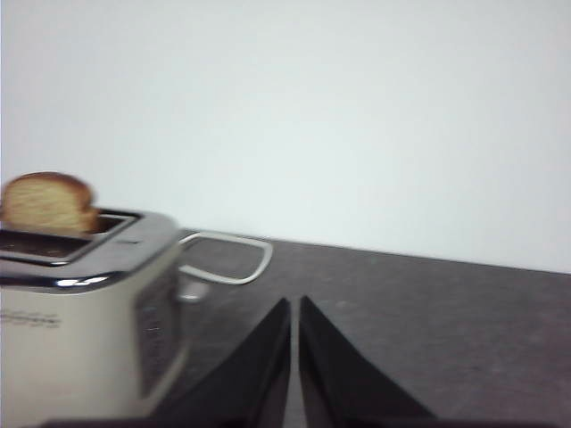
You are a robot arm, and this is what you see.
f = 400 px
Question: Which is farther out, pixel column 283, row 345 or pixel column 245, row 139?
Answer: pixel column 245, row 139

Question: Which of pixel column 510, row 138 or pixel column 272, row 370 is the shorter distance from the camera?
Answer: pixel column 272, row 370

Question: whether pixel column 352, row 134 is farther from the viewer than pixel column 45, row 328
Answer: yes

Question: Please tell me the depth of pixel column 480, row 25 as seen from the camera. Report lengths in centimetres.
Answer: 60.1

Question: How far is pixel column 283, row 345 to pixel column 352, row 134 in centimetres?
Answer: 62.6

